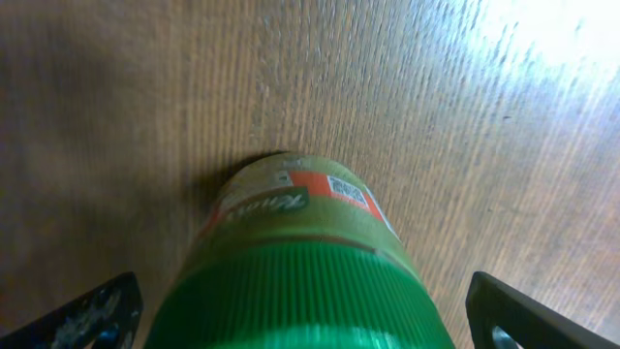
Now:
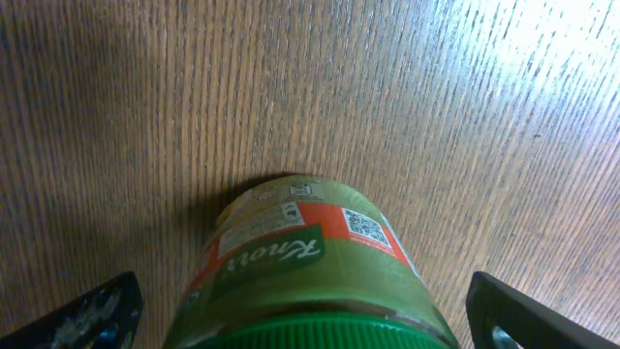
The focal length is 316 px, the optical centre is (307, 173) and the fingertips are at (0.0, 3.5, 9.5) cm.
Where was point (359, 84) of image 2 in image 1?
[345, 71]
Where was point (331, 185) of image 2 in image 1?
[320, 159]
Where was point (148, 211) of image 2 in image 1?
[157, 188]
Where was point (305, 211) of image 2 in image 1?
[294, 177]
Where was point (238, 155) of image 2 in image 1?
[238, 135]
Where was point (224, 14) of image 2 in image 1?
[225, 9]
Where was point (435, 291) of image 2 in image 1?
[419, 264]
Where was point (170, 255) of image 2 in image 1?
[176, 228]
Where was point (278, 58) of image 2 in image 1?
[272, 48]
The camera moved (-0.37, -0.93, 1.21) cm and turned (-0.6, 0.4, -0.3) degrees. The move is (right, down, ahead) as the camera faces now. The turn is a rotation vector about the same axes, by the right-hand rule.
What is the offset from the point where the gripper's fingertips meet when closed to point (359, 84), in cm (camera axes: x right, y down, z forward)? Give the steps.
Match in image 1: (345, 71)
Lens distortion: small
With the camera's turn undone = (345, 71) rotated by (0.6, -0.4, 0.3) degrees = (343, 68)
Disparity in x = 343 - 359 = -16 px
Pixels from centre = 343 - 307 = 36 px
Depth = (focal length * move right - pixels from centre * move ahead) / disparity = (316 * (-0.37) - 36 * 1.21) / (-16) = (-116.92 - 43.56) / (-16) = -160.48 / (-16) = 10.0 cm
Right of the camera = (x - centre x) * depth / focal length = (359 - 307) * 10.0 / 316 = 1.6 cm
Down from the camera = (y - centre y) * depth / focal length = (84 - 173) * 10.0 / 316 = -2.8 cm
From the fingertips = (right, down, depth) - fingertips = (1.6, -2.8, 10.0) - (0.0, 3.5, 9.5) = (1.6, -6.3, 0.5) cm
Between the fingers? no
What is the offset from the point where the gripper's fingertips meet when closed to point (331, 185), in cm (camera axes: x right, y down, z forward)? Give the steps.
Match in image 1: (320, 159)
Lens distortion: small
With the camera's turn undone = (320, 159) rotated by (0.6, -0.4, 0.3) degrees = (318, 156)
Disparity in y = 156 - 185 = -29 px
Pixels from centre = 156 - 173 = -17 px
Depth = (focal length * move down - pixels from centre * move ahead) / disparity = (316 * (-0.93) - (-17) * 1.21) / (-29) = (-293.88 - (-20.57)) / (-29) = -273.31 / (-29) = 9.4 cm
Right of the camera = (x - centre x) * depth / focal length = (331 - 307) * 9.4 / 316 = 0.7 cm
Down from the camera = (y - centre y) * depth / focal length = (185 - 173) * 9.4 / 316 = 0.4 cm
From the fingertips = (right, down, depth) - fingertips = (0.7, 0.4, 9.4) - (0.0, 3.5, 9.5) = (0.7, -3.1, -0.1) cm
Between the fingers? no
